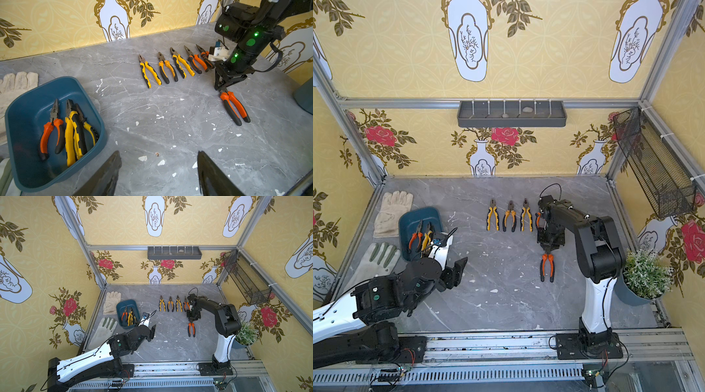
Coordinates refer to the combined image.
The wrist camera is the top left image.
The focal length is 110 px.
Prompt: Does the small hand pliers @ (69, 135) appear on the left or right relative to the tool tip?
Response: left

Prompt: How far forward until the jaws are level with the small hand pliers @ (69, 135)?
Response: 14.4 centimetres

